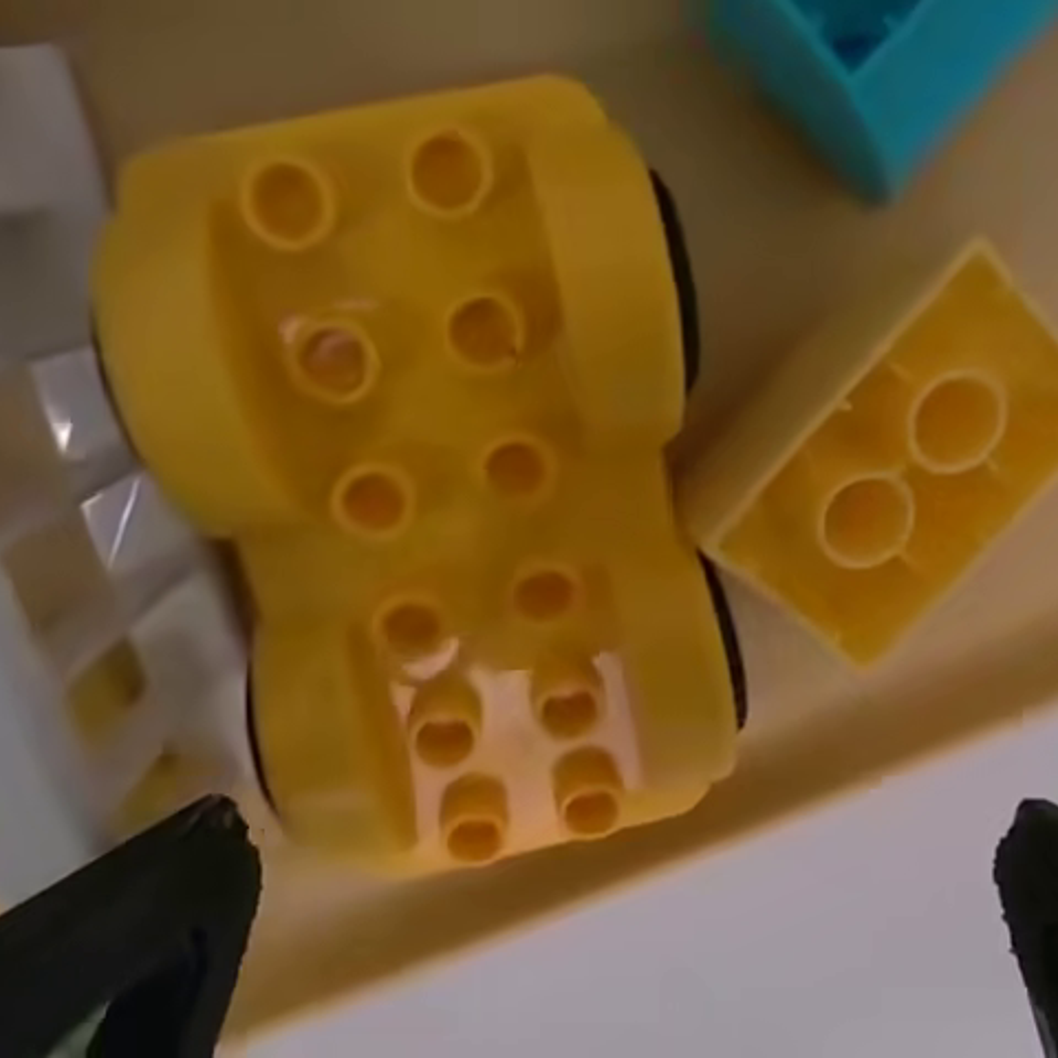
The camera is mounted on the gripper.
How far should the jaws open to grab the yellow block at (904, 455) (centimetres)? 4.7 cm
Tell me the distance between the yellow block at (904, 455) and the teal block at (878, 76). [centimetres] 4.3 cm
